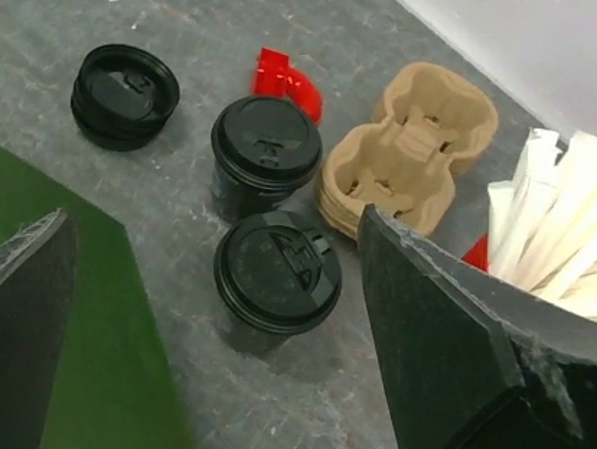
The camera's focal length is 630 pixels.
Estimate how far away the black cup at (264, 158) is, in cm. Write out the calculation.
True size: about 8.1 cm
Opposite edges: (217, 160), (321, 157)
Size in pixels = sqrt((321 - 217)^2 + (160 - 157)^2) = 104 px
Distance from the camera = focal length * true size / size in pixels = 630 * 8.1 / 104 = 49.1 cm
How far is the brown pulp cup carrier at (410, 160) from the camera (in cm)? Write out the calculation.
True size: about 9.8 cm
Opposite edges: (359, 126), (455, 190)
Size in pixels = sqrt((455 - 359)^2 + (190 - 126)^2) = 115 px
Distance from the camera = focal length * true size / size in pixels = 630 * 9.8 / 115 = 53.7 cm
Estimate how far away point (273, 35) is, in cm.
71.5
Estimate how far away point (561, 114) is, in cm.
71.8
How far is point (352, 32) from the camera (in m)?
0.743
